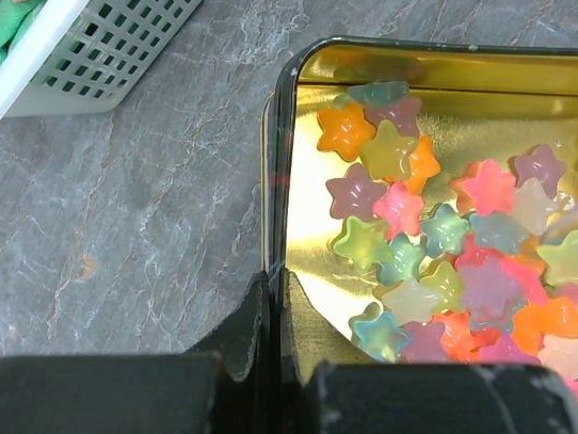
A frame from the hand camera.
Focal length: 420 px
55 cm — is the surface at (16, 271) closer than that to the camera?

yep

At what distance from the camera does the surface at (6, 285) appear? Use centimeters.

The image puts the surface at (6, 285) at a depth of 29.6 cm.

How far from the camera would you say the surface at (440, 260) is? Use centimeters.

The distance between the lens and the surface at (440, 260) is 16.1 cm.

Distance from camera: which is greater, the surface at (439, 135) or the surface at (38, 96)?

Between the surface at (439, 135) and the surface at (38, 96), the one lying at greater depth is the surface at (38, 96).

